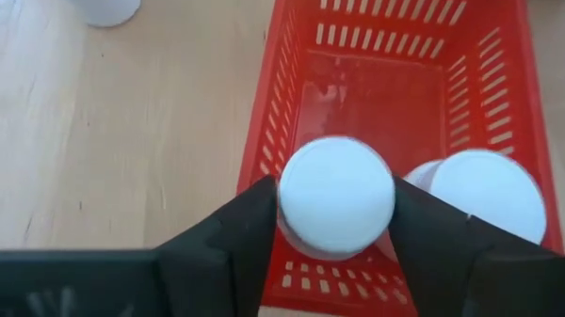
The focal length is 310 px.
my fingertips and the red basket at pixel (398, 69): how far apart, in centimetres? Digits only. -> 11.7
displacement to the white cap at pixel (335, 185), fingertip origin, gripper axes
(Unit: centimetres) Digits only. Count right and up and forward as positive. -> [0.0, 1.2, -1.3]
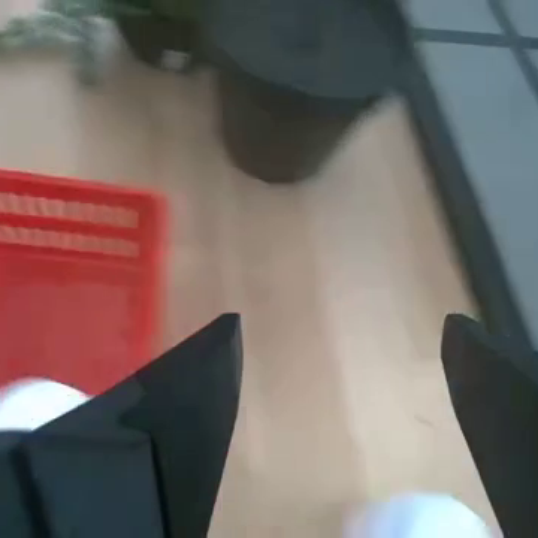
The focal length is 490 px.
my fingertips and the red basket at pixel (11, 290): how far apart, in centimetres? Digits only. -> 21.1
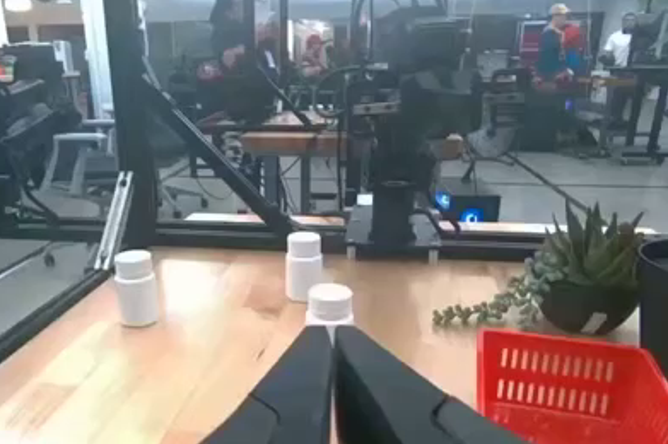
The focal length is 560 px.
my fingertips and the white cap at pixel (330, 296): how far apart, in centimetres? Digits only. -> 34.1
